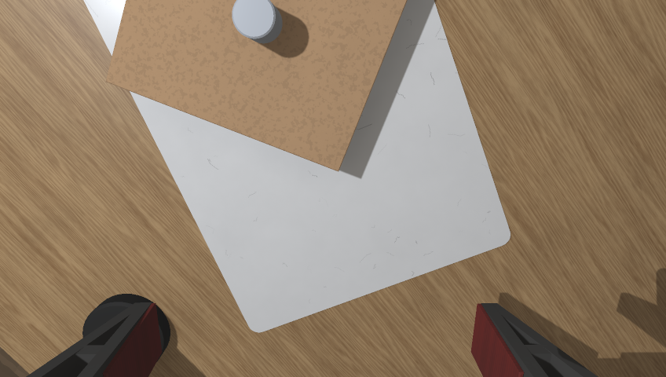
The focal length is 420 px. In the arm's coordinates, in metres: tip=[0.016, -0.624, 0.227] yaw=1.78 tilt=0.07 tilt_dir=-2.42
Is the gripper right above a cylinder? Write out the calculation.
Cylinder: pixel (257, 20)
Where the gripper would land: (333, 160)
Gap right in the image ≈ -0.059 m
Gap up in the image ≈ 0.116 m
Image right, in the arm's axes = (cos(yaw), sin(yaw)) = (cos(1.78), sin(1.78)) = (-0.208, 0.978)
Image up, in the arm's axes = (-sin(yaw), cos(yaw)) = (-0.978, -0.208)
Move = gap right · image right + gap up · image up = -0.059 · (-0.208, 0.978) + 0.116 · (-0.978, -0.208) = (-0.101, -0.082) m
New position = tip + move = (0.016, -0.624) + (-0.101, -0.082) = (-0.085, -0.706) m
Length of the move = √((-0.101)² + (-0.082)²) = 0.130 m
Lined up (within 0.02 m)? 0.130 ≥ 0.02, so no
